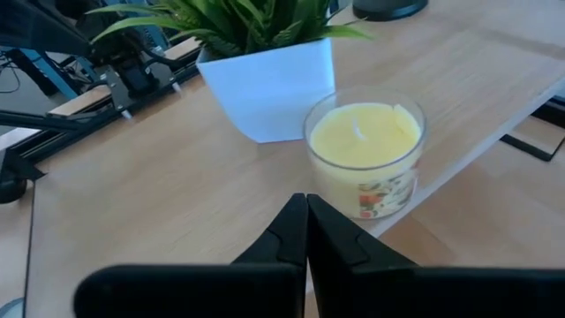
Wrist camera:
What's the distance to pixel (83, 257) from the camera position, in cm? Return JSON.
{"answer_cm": 16.8}
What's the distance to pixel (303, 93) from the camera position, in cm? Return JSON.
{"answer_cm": 15.0}
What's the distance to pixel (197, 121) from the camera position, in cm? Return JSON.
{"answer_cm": 22.9}
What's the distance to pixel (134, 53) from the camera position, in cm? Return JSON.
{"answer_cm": 50.9}
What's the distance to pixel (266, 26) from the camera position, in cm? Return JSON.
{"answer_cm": 12.3}
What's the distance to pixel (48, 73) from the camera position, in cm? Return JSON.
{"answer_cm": 146.1}
